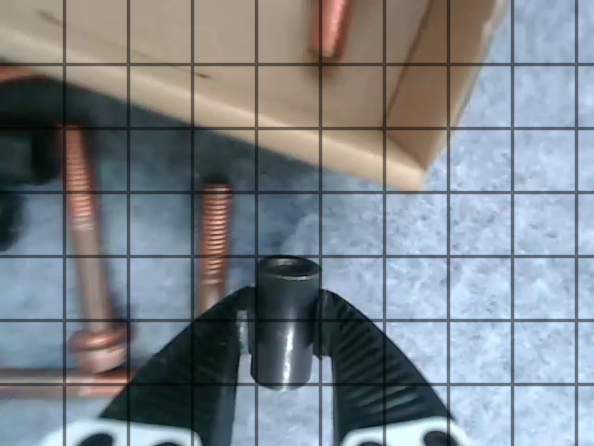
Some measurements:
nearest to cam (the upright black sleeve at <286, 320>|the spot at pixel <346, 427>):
The spot at pixel <346, 427>
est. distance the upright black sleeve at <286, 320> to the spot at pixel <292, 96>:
6.3 centimetres
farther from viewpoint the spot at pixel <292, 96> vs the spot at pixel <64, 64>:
The spot at pixel <292, 96>
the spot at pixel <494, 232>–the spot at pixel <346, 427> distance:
8.2 centimetres
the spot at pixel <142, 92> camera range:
7.0 centimetres
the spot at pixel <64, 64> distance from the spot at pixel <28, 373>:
11.6 centimetres
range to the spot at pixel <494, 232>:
13.3 centimetres
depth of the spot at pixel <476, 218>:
13.1 centimetres
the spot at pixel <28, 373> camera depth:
13.9 centimetres
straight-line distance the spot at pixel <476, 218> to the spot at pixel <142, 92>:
10.3 centimetres
